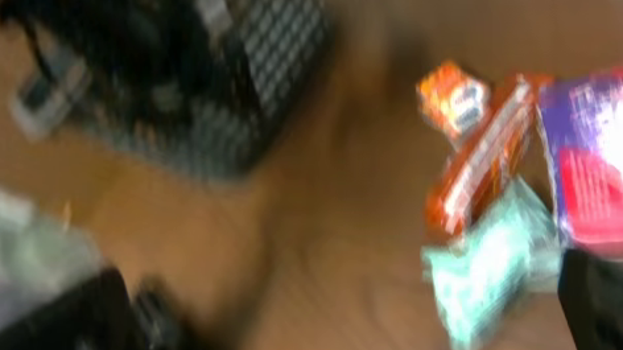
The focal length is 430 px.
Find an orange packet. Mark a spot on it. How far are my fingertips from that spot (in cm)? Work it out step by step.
Where the fingertips would meet: pixel (330, 290), depth ≈ 9.5 cm
Orange packet: pixel (481, 169), depth ≈ 40.0 cm
Forward = object depth - fingertip depth = 40.0 - 9.5 = 30.5 cm
Right of the fingertips ≈ 14.0 cm
Down from the fingertips ≈ 0.0 cm
Total distance = √(forward² + right² + down²) = √(30.5² + 14.0² + 0.0²) = 33.6 cm
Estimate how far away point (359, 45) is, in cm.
64.3
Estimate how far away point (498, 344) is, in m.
0.34
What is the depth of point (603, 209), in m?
0.29
